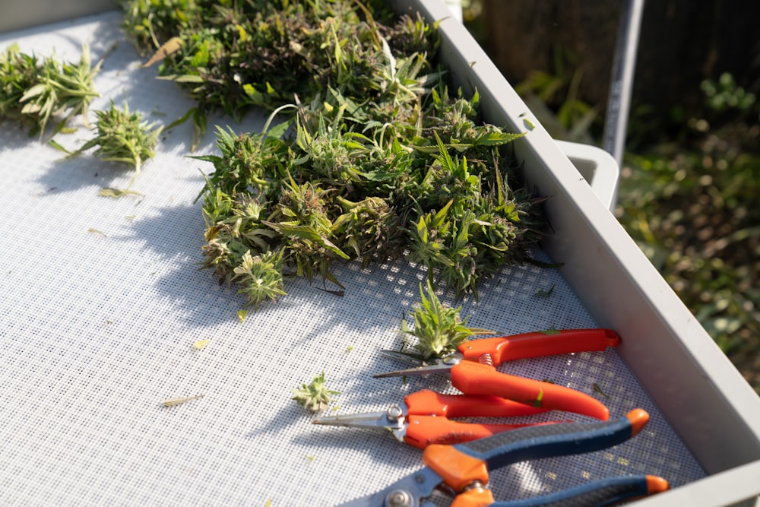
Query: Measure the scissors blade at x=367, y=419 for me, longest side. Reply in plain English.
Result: 61 mm.
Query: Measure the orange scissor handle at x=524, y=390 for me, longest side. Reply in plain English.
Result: 108 mm.
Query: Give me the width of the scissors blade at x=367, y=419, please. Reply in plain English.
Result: Roughly 10 mm.
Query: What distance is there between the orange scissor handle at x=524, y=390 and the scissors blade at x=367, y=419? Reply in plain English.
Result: Looks like 106 mm.
